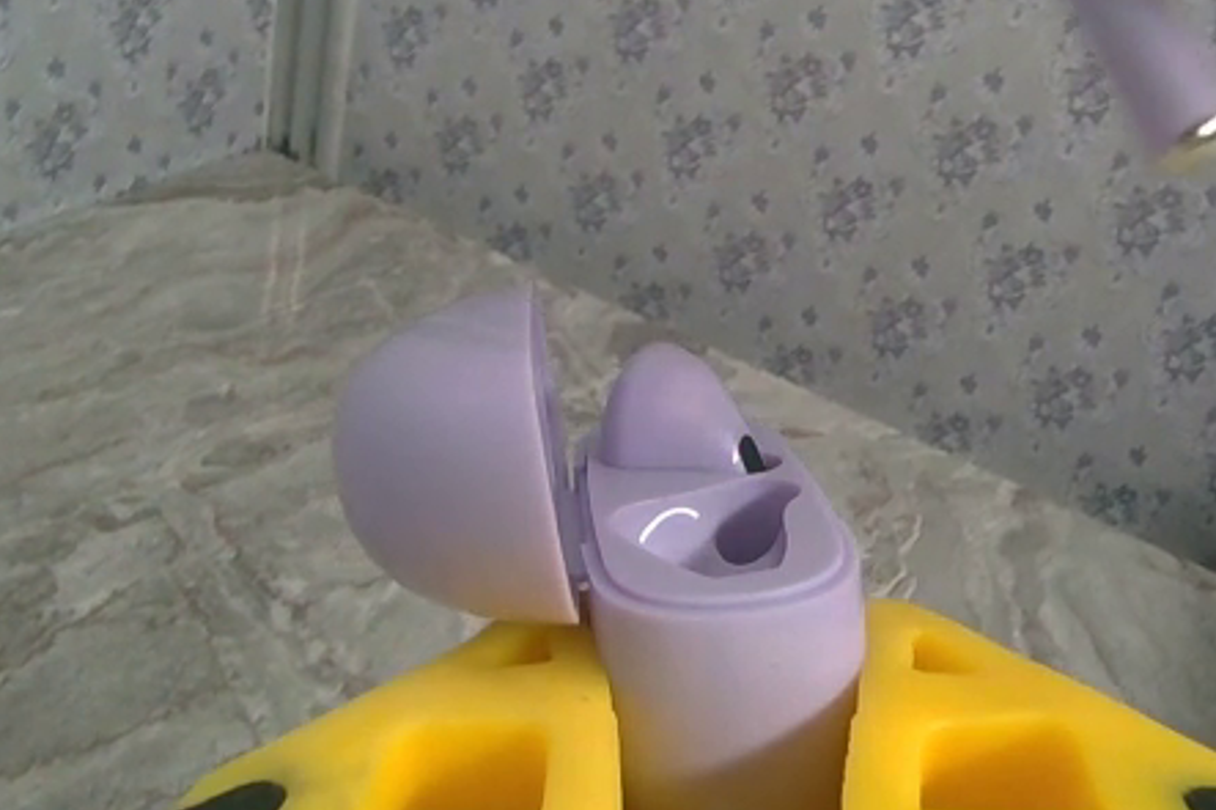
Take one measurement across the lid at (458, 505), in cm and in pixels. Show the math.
Real span ≈ 2.2 cm
Endpoints: (428, 316), (475, 612)
Span in pixels = sqrt((475 - 428)^2 + (612 - 316)^2) = 300 px
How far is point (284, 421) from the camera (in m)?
0.531
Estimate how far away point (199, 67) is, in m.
0.733
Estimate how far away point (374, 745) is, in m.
0.066
